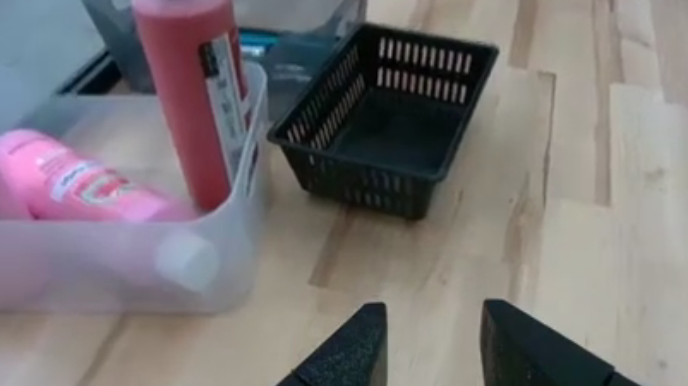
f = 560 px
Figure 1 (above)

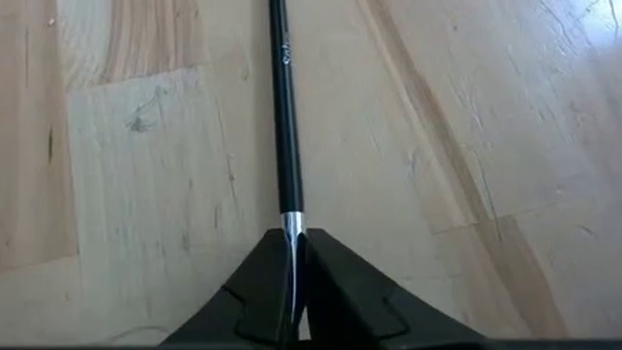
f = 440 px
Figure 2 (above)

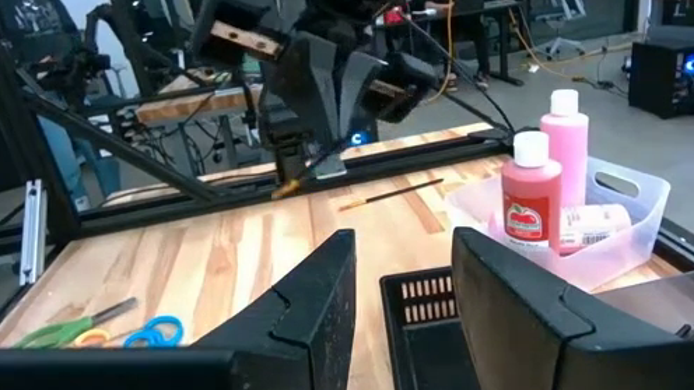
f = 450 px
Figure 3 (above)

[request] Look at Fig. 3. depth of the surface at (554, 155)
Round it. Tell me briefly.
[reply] Depth: 0.49m.
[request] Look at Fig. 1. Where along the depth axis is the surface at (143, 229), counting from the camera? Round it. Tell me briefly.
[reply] About 0.27m.
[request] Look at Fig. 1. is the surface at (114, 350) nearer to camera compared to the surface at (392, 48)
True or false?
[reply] true
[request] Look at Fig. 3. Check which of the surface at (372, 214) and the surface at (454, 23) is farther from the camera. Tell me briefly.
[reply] Looks like the surface at (454, 23).
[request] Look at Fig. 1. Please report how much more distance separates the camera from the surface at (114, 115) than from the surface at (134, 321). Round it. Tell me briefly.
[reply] About 0.08m.
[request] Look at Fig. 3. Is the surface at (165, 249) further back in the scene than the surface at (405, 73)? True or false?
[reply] true
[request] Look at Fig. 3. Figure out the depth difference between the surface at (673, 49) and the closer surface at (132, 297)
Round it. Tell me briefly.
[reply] The surface at (673, 49) sits 2.38m further back.
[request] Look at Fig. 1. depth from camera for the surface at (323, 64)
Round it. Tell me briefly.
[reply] That's 0.41m.
